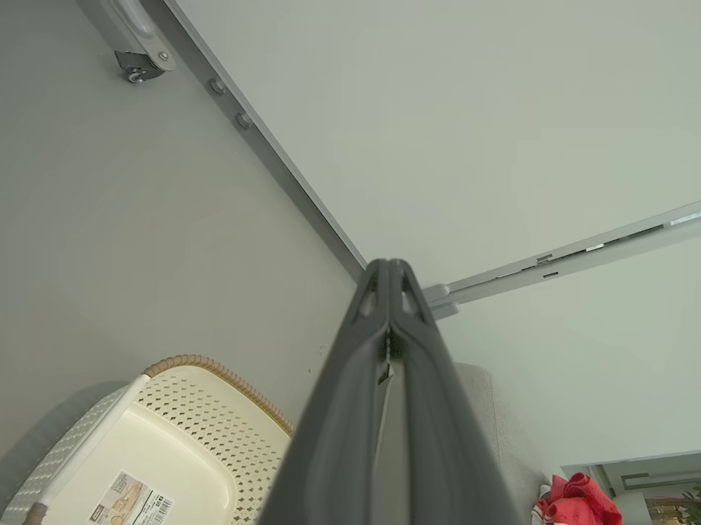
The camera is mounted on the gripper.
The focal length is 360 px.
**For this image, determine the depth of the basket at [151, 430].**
18.5in

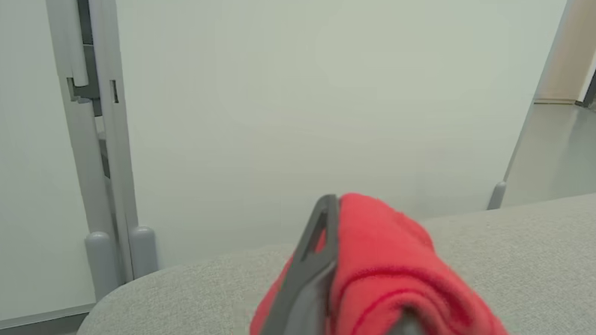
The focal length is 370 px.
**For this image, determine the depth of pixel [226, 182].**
28.2in

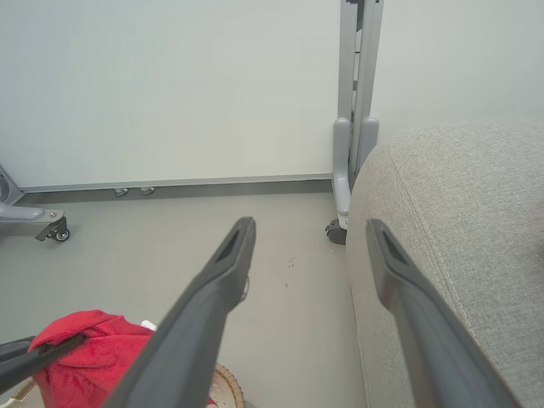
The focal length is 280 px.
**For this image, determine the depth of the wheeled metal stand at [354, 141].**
27.0in

